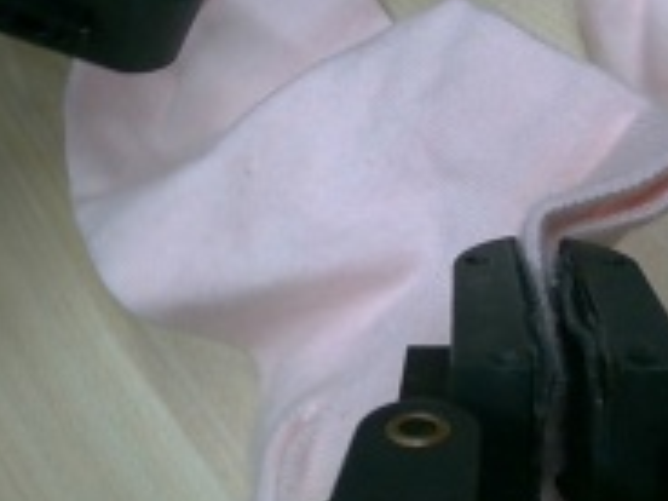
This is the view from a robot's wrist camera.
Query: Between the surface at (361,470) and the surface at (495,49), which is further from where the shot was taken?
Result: The surface at (495,49).
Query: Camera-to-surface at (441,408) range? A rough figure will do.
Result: About 7 cm from the camera.
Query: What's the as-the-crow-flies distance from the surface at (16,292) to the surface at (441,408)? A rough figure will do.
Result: Looks like 15 cm.
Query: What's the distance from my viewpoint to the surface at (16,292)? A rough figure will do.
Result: 20 cm from the camera.
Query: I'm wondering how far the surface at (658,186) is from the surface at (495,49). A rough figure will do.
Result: 3 cm
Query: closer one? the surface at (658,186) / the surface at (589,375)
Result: the surface at (589,375)
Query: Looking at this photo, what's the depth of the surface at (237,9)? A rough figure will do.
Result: It's roughly 19 cm from the lens.
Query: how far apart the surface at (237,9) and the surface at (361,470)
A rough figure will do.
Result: Roughly 14 cm in a straight line.
